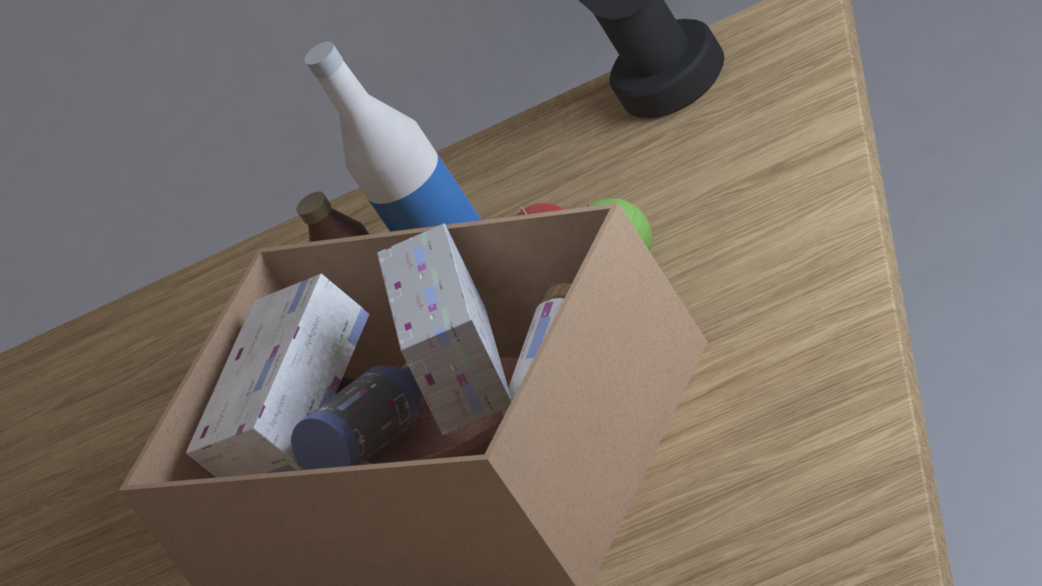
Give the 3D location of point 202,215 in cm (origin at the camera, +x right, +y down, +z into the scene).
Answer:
(-44.3, -10.8, 589.2)

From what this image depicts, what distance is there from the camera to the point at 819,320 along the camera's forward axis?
3647 mm

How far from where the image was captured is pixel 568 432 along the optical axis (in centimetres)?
352.6

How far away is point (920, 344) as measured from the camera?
487.2 centimetres

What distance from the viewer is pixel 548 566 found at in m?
3.509

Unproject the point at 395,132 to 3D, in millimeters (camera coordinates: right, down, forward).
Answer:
(-113, -144, 3814)

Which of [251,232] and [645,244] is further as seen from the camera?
[251,232]

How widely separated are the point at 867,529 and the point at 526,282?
468mm

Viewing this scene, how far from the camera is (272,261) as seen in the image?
3848mm

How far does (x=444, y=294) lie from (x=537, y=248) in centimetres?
13.9

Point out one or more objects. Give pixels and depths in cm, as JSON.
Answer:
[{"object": "bottle", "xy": [358, 419], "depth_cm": 363.0}]

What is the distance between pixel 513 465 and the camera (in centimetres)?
346.1

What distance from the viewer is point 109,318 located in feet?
13.899

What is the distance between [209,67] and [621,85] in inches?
88.67

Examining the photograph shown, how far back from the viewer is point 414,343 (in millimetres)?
3536

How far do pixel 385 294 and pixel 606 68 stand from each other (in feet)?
6.137

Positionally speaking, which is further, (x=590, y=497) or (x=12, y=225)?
(x=12, y=225)

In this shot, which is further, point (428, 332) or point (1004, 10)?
point (1004, 10)
